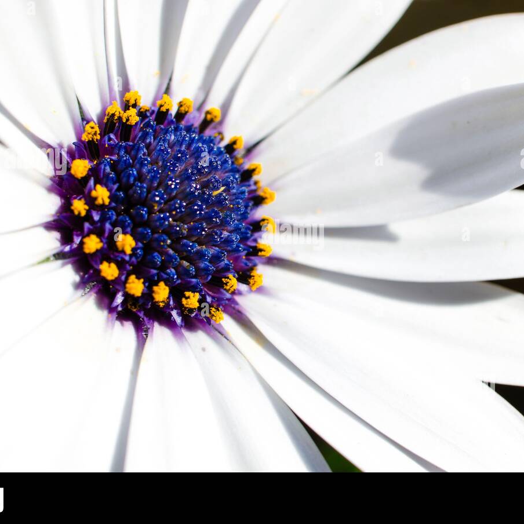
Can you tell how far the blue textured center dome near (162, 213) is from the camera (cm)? 6.6 cm.
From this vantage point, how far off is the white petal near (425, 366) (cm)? 6.7 cm.
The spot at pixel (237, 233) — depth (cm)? 7.0 cm.
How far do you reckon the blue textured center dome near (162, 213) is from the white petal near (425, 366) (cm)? 1.8 cm.
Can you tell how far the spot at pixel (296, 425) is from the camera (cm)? 6.4 cm.
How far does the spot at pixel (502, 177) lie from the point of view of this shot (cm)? 6.6 cm.
